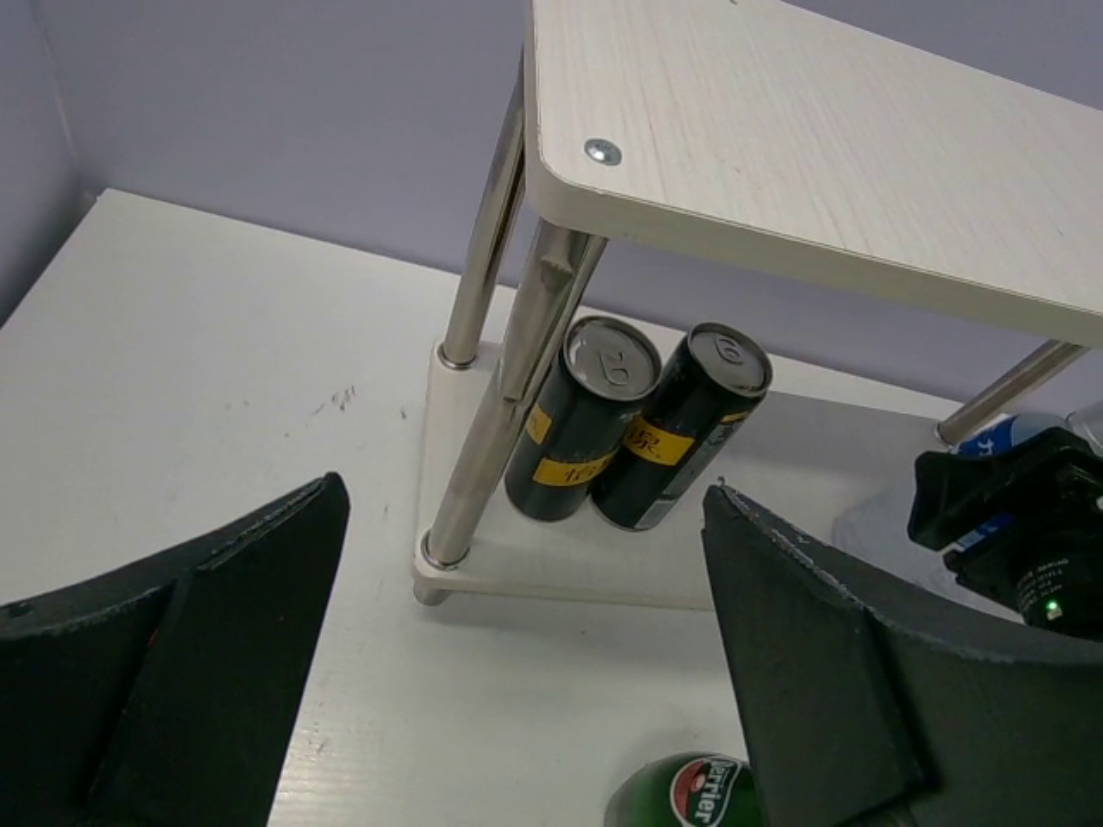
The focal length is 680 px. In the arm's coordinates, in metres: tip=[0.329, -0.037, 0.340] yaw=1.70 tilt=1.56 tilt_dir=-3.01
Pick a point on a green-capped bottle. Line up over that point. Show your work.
Green-capped bottle: pixel (691, 788)
Spot straight below the gripper: (374, 782)
Offset right in the picture ≈ 0.148 m
Offset up in the picture ≈ -0.012 m
Picture right, in the arm's axes = (cos(yaw), sin(yaw)) = (cos(1.70), sin(1.70)) = (-0.129, 0.992)
Picture up, in the arm's axes = (-sin(yaw), cos(yaw)) = (-0.992, -0.129)
Move = offset right × picture right + offset up × picture up = 0.148 × (-0.129, 0.992) + (-0.012) × (-0.992, -0.129) = (-0.007, 0.148) m
New position = tip + move = (0.329, -0.037) + (-0.007, 0.148) = (0.322, 0.111) m
Distance to move = √((-0.007)² + 0.148²) = 0.148 m
Lined up to begin with (within 0.02 m)? 0.148 ≥ 0.02, so no
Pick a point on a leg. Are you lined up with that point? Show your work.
Leg: pixel (564, 257)
Spot straight below the gripper: (374, 782)
Offset right in the picture ≈ 0.014 m
Offset up in the picture ≈ 0.104 m
Picture right, in the arm's axes = (cos(yaw), sin(yaw)) = (cos(1.70), sin(1.70)) = (-0.129, 0.992)
Picture up, in the arm's axes = (-sin(yaw), cos(yaw)) = (-0.992, -0.129)
Move = offset right × picture right + offset up × picture up = 0.014 × (-0.129, 0.992) + 0.104 × (-0.992, -0.129) = (-0.105, 0.000) m
New position = tip + move = (0.329, -0.037) + (-0.105, 0.000) = (0.224, -0.037) m
Distance to move = √((-0.105)² + 0.000²) = 0.105 m
Lined up (within 0.02 m)? 0.105 ≥ 0.02, so no
